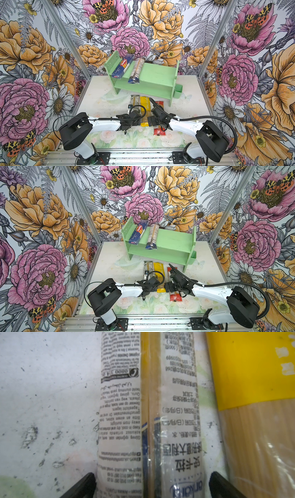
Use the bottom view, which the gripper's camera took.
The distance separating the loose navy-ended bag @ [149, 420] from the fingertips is 4.9 cm.
